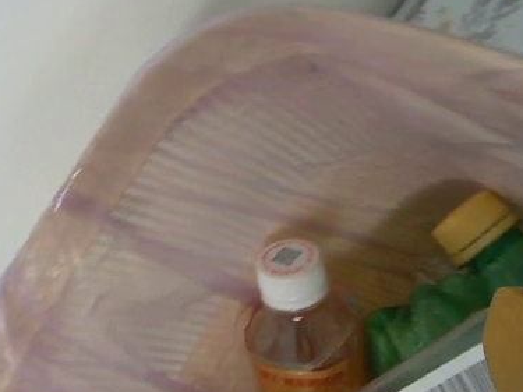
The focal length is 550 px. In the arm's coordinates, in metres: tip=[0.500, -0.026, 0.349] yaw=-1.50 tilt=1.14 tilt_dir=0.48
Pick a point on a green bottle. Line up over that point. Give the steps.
Green bottle: pixel (481, 272)
Spot straight below the gripper: (476, 366)
Error right in the picture ≈ -0.006 m
Error up in the picture ≈ 0.039 m
Picture right, in the arm's axes = (cos(yaw), sin(yaw)) = (cos(-1.50), sin(-1.50)) = (0.071, -0.997)
Picture up, in the arm's axes = (-sin(yaw), cos(yaw)) = (0.997, 0.071)
Move = error right × picture right + error up × picture up = -0.006 × (0.071, -0.997) + 0.039 × (0.997, 0.071) = (0.038, 0.009) m
New position = tip + move = (0.500, -0.026) + (0.038, 0.009) = (0.538, -0.017) m
Distance to move = √(0.038² + 0.009²) = 0.039 m
Lined up before moving (within 0.02 m)? 0.039 ≥ 0.02, so no
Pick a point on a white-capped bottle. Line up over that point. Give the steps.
White-capped bottle: pixel (292, 329)
Spot straight below the gripper: (476, 366)
Error right in the picture ≈ -0.086 m
Error up in the picture ≈ 0.023 m
Picture right, in the arm's axes = (cos(yaw), sin(yaw)) = (cos(-1.50), sin(-1.50)) = (0.071, -0.997)
Picture up, in the arm's axes = (-sin(yaw), cos(yaw)) = (0.997, 0.071)
Move = error right × picture right + error up × picture up = -0.086 × (0.071, -0.997) + 0.023 × (0.997, 0.071) = (0.017, 0.087) m
New position = tip + move = (0.500, -0.026) + (0.017, 0.087) = (0.517, 0.061) m
Distance to move = √(0.017² + 0.087²) = 0.089 m
Lined up before moving (within 0.02 m)? 0.089 ≥ 0.02, so no
